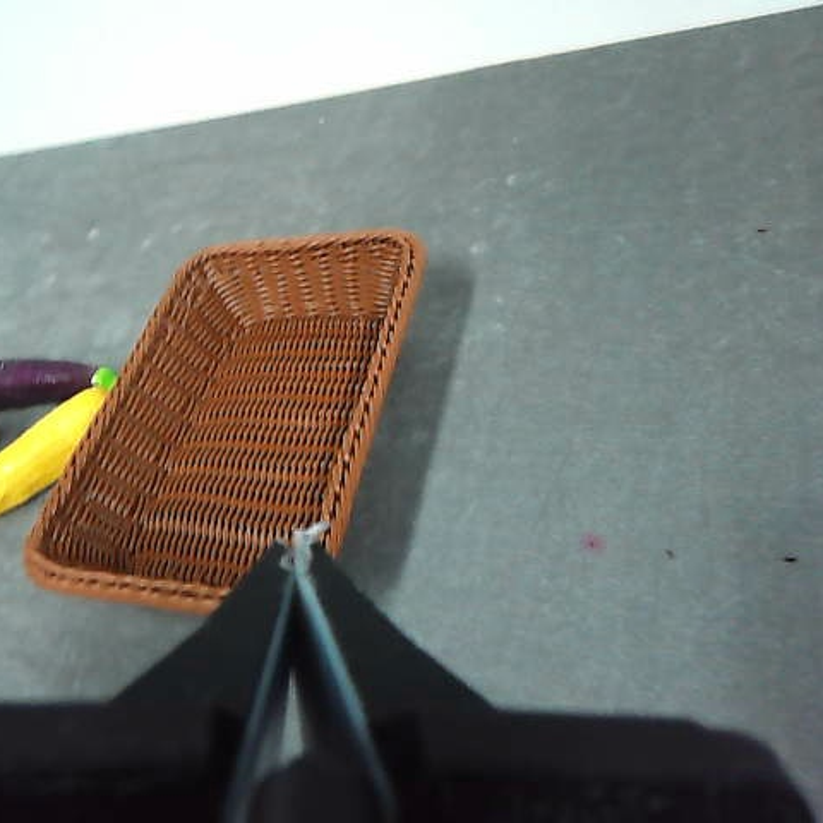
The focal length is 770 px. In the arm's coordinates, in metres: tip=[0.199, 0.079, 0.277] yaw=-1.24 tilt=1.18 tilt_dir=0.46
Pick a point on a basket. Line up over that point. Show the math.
Basket: pixel (242, 420)
Spot straight below the gripper: below the image
Error right in the image ≈ -0.121 m
Error up in the image ≈ 0.296 m
Image right, in the arm's axes = (cos(yaw), sin(yaw)) = (cos(-1.24), sin(-1.24)) = (0.325, -0.946)
Image up, in the arm's axes = (-sin(yaw), cos(yaw)) = (0.946, 0.325)
Move = error right * image right + error up * image up = -0.121 * (0.325, -0.946) + 0.296 * (0.946, 0.325) = (0.241, 0.211) m
Target = tip + move = (0.199, 0.079) + (0.241, 0.211) = (0.440, 0.290) m
Distance to move = sqrt(0.241^2 + 0.211^2) = 0.320 m
Lined up before the move (within 0.02 m)? 0.320 >= 0.02, so no
